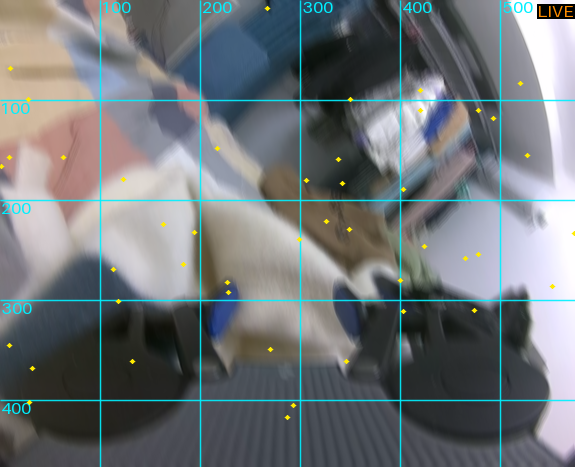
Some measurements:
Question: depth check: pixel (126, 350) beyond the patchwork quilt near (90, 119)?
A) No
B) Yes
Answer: A

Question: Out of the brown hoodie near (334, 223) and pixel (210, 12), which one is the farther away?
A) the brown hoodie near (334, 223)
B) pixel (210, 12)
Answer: B

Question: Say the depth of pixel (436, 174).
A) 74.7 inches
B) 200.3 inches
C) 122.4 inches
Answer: A

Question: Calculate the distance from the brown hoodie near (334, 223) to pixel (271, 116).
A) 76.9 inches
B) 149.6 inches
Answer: A

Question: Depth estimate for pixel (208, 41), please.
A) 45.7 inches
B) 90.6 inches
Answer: A

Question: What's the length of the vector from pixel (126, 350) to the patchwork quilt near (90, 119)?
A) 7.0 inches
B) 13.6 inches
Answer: B

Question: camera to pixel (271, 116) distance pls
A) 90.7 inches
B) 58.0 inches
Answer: A

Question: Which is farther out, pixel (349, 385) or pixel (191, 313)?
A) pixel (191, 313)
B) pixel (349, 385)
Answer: A

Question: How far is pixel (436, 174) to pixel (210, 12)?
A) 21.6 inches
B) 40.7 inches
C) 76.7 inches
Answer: C

